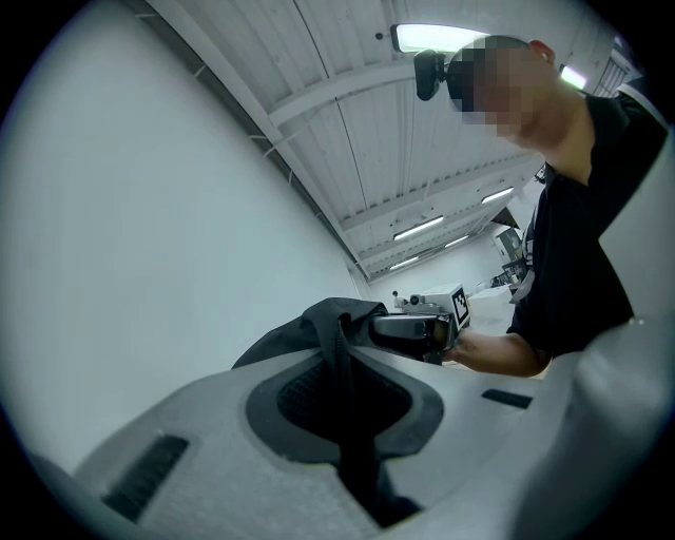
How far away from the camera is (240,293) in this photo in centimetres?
41.4

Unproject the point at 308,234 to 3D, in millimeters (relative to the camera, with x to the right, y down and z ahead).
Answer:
(-258, -304, 1328)

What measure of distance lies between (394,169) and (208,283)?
219.1 centimetres

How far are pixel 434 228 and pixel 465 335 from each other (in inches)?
162.63

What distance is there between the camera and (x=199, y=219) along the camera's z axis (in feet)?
1.166

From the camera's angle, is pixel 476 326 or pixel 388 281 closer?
pixel 476 326

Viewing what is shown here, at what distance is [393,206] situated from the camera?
2.318 meters

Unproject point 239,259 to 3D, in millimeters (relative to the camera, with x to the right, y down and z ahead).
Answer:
(-318, -33, 464)

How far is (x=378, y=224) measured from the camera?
9.629 feet

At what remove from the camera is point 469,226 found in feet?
12.858

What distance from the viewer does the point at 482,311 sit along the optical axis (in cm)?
290.2

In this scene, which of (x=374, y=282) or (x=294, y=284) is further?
(x=374, y=282)

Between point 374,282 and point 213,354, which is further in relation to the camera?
point 374,282

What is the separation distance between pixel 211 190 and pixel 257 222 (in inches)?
9.56

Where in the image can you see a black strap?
(343,381)

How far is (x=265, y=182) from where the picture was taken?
88.0 centimetres

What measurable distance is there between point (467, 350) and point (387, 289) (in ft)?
14.894

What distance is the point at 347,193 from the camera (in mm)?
1940
